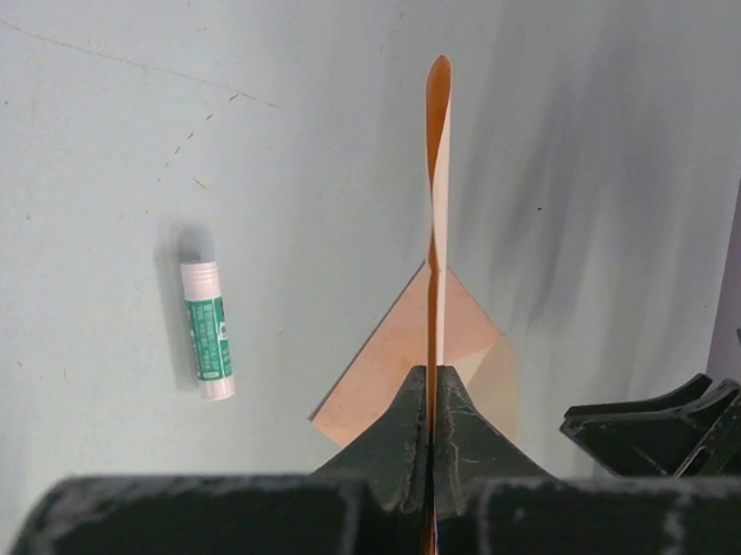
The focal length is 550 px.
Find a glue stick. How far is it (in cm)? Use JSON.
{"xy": [197, 271], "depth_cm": 30.4}
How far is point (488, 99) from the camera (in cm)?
45.6
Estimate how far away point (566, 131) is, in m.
0.529
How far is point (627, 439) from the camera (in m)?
0.386
